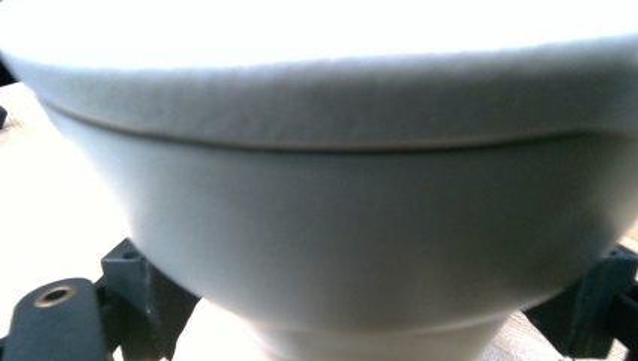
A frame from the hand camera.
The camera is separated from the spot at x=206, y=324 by 5.8 inches.
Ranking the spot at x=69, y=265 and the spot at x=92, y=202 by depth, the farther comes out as the spot at x=92, y=202.
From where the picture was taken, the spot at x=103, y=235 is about 8.0 inches away.
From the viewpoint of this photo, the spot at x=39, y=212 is 8.9 inches away.
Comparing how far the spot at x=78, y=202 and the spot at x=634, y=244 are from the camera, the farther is the spot at x=78, y=202.
